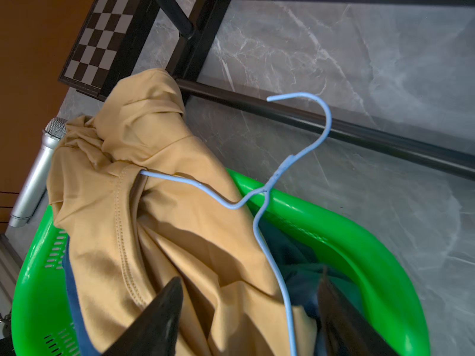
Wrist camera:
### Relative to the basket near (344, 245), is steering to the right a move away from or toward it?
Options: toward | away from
toward

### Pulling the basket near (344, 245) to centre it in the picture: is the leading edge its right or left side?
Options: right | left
left

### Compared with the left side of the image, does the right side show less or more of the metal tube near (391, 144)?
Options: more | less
more

